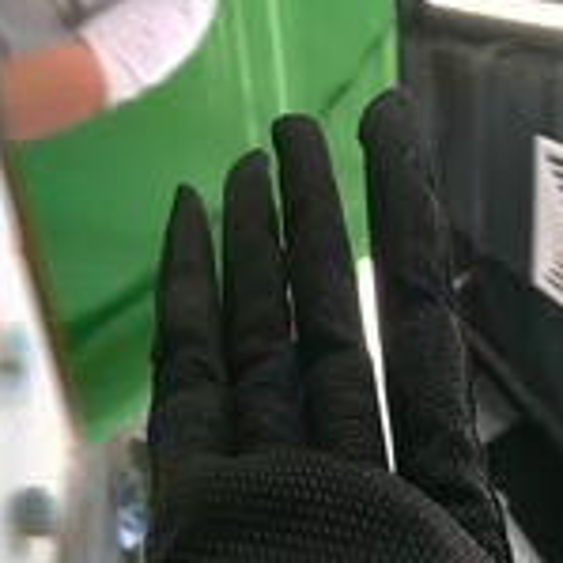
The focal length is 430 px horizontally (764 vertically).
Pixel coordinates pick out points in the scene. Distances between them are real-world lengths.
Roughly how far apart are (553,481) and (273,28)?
2.47 m

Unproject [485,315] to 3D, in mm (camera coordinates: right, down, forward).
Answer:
(1413, 132, 2886)

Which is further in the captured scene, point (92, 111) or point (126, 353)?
point (126, 353)

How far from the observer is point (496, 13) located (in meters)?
1.99

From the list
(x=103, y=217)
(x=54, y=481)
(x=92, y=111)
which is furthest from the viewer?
(x=103, y=217)

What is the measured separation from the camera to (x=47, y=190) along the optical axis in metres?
1.34

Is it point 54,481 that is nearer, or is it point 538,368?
point 54,481

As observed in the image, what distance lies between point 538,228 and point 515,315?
2.276 feet

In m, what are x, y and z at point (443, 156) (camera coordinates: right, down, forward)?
(1.027, -0.443, 2.632)

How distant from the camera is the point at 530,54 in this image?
6.394ft

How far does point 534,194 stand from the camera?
6.691 feet

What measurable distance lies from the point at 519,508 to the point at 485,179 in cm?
124.4

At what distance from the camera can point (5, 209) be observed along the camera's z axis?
414 millimetres

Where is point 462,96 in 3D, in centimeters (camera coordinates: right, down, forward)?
(104.6, -60.1, 238.8)

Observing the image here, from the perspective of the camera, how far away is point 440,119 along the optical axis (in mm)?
2601

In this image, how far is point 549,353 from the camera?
8.102ft

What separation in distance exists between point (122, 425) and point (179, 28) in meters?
0.94

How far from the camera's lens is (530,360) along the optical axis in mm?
2602

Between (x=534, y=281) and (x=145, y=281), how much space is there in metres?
1.88

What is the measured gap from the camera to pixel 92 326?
1.46m

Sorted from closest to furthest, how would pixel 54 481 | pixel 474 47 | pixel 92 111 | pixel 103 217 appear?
1. pixel 54 481
2. pixel 92 111
3. pixel 103 217
4. pixel 474 47

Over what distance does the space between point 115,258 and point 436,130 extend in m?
2.03

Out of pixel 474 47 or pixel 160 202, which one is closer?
pixel 160 202
